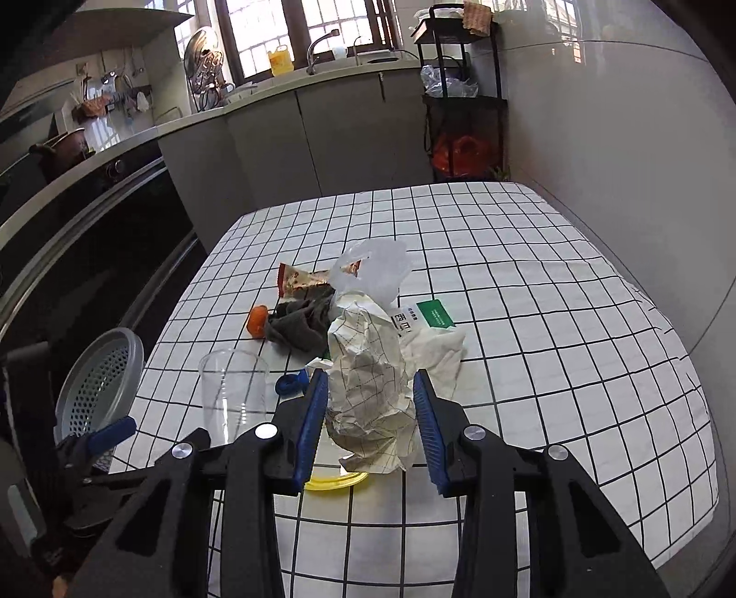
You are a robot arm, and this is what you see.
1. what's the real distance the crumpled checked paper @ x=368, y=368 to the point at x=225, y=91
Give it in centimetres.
roughly 190.8 cm
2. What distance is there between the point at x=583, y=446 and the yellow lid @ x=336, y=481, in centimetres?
roughly 20.0 cm
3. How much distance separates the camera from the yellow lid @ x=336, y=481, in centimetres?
roughly 18.3 cm
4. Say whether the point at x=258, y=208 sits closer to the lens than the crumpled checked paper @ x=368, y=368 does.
no
